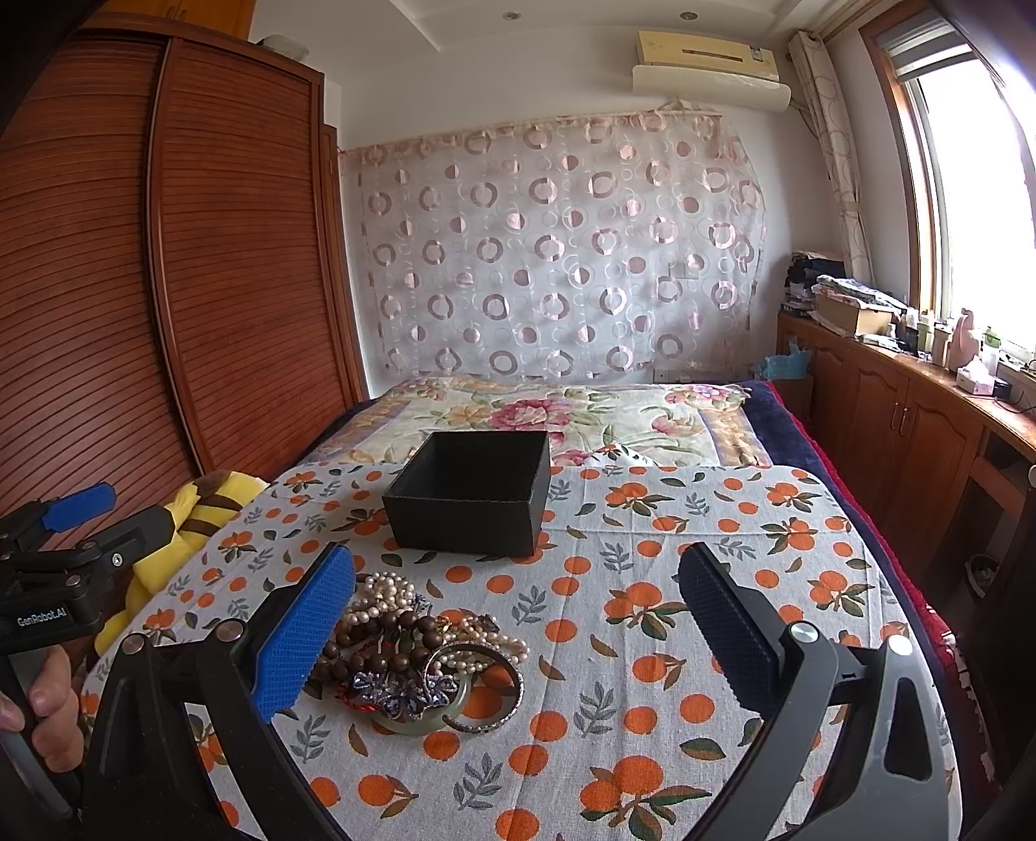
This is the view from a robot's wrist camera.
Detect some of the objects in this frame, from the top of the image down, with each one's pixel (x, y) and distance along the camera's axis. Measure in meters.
1. floral bedspread: [691, 424]; 1.125 m
2. black open box: [485, 493]; 0.421 m
3. yellow plush toy: [203, 506]; 0.528 m
4. white pearl necklace: [381, 592]; 0.260 m
5. floral bedspread: [627, 725]; 0.176 m

